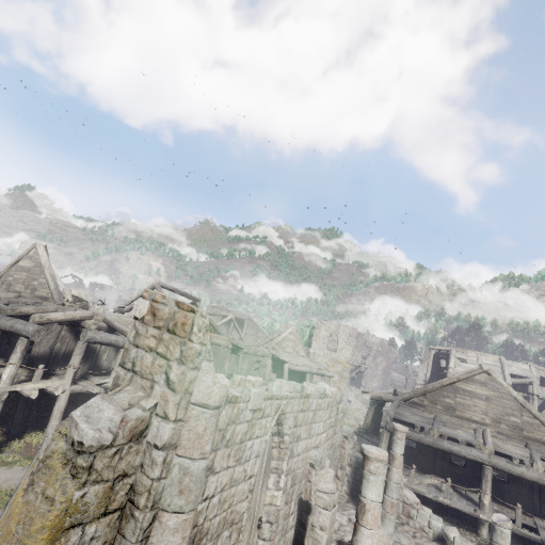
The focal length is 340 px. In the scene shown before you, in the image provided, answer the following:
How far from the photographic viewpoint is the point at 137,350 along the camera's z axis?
5.26m

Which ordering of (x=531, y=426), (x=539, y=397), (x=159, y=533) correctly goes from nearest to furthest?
(x=159, y=533), (x=531, y=426), (x=539, y=397)

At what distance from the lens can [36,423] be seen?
15.6 metres

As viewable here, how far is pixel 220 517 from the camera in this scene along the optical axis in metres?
7.02

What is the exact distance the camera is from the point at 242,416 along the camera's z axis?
23.9ft

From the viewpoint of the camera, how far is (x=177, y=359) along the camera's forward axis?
4942mm

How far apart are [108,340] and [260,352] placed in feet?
66.3

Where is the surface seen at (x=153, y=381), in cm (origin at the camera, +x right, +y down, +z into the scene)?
(-172, 156, 500)

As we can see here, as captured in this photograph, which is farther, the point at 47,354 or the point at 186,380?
the point at 47,354

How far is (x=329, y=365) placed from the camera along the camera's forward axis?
51.5m

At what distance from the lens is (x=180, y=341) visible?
5.00 meters

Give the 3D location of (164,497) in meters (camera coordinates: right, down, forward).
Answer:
(-1.46, 3.01, 4.80)

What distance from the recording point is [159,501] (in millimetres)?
4780

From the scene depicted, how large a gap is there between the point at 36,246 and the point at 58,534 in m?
19.6

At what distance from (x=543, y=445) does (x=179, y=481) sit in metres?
20.4

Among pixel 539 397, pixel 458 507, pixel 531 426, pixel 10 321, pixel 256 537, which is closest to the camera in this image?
pixel 256 537

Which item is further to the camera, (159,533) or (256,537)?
(256,537)

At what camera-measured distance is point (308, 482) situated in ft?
39.2

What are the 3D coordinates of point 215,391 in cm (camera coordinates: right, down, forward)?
(-83, 173, 510)

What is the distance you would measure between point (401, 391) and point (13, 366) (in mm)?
23198

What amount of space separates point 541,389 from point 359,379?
38841 mm

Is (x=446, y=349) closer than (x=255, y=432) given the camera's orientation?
No

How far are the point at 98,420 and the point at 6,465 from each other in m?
12.1
